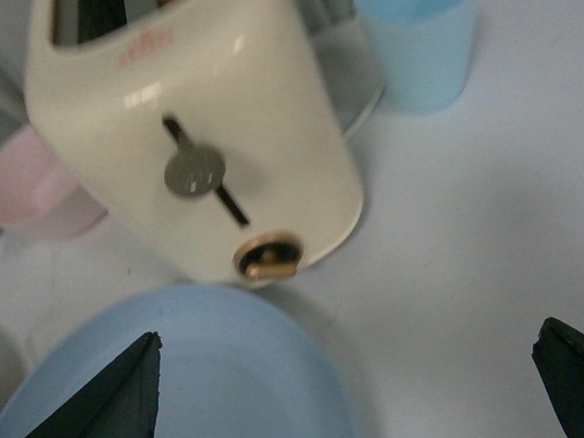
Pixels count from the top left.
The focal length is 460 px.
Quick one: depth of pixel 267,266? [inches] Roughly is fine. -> 10 in.
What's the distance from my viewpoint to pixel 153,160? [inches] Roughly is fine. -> 8 in.
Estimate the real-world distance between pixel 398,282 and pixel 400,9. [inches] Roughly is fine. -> 8 in.
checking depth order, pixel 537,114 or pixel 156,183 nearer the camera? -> Pixel 156,183.
